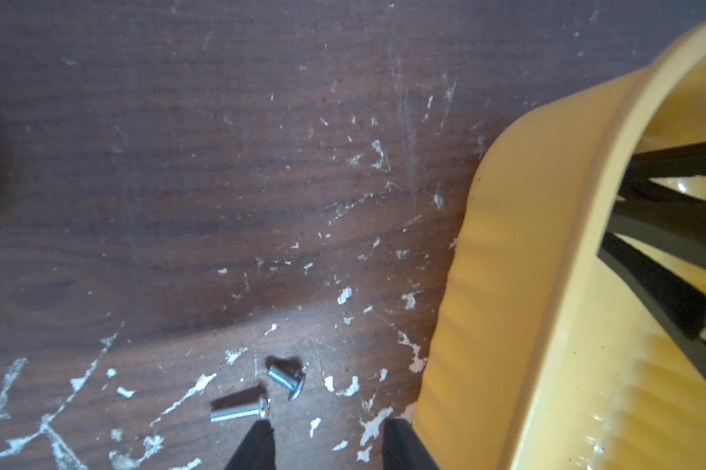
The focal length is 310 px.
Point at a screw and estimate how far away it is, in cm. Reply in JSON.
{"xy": [258, 408], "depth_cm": 13.3}
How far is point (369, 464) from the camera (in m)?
0.16
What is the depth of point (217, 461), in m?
0.14
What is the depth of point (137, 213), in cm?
11.0
